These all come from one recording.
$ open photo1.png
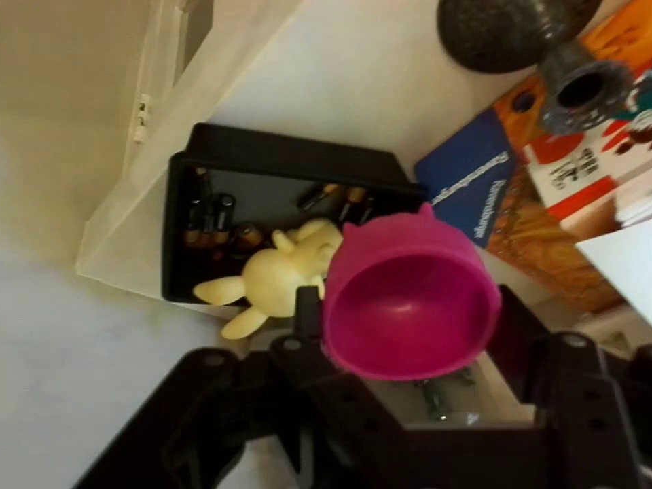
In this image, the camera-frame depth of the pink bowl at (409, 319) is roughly 0.18 m.
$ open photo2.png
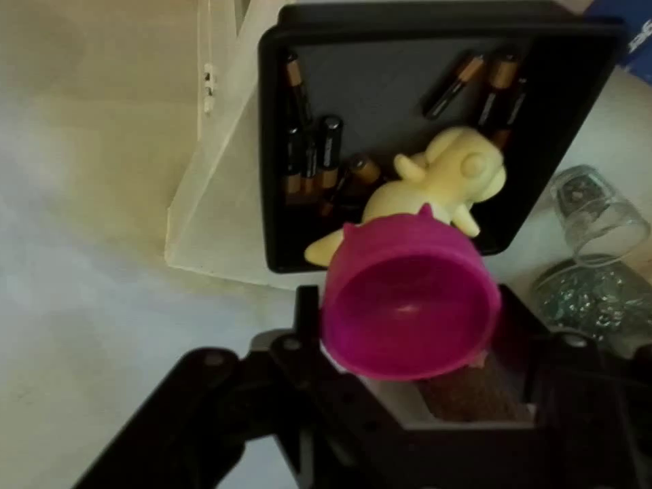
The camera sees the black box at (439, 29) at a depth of 0.21 m.
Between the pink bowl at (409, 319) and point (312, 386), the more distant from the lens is the pink bowl at (409, 319).
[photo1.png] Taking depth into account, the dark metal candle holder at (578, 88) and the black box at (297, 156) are 0.16 m apart.
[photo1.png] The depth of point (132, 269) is 0.45 m.
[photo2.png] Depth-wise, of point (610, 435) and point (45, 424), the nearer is point (610, 435).
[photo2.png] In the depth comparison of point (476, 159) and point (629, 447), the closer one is point (629, 447).
